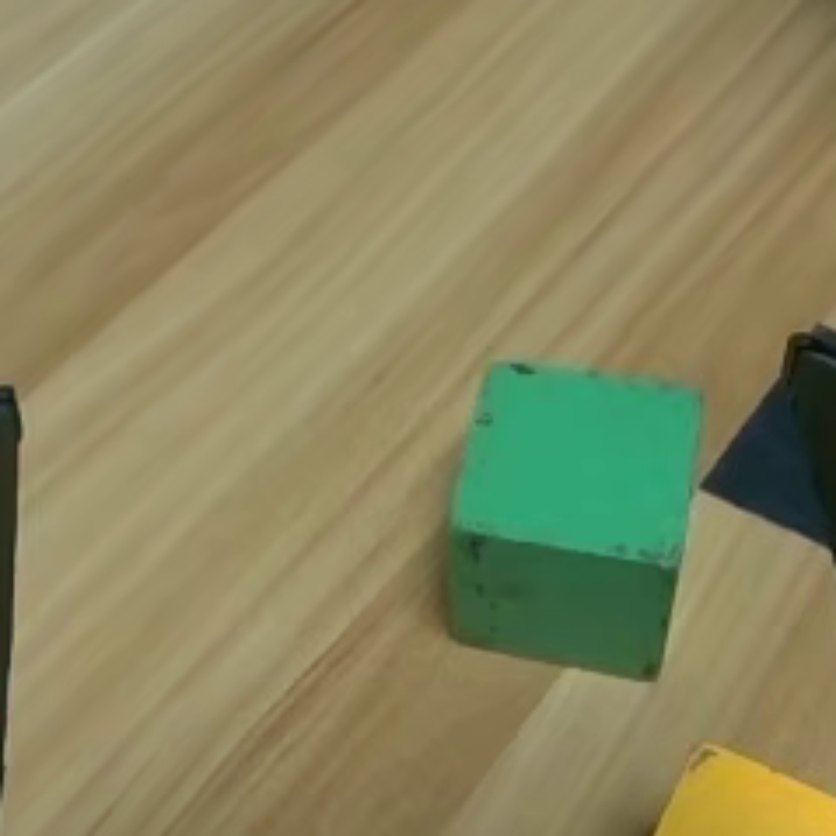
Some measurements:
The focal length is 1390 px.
A tool is carried from the yellow block located at x=739, y=820 straight over to the green block located at x=568, y=529. Does it head right or left in the picture? Format: JSON
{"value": "left"}
If the photo is revealed on screen with a downward wipe, which of the yellow block located at x=739, y=820 or the green block located at x=568, y=529 shows up first? Format: JSON
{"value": "the green block"}
If the image's left-right axis were kept as is, which side of the green block located at x=568, y=529 would the yellow block located at x=739, y=820 be on: left or right? Format: JSON
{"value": "right"}
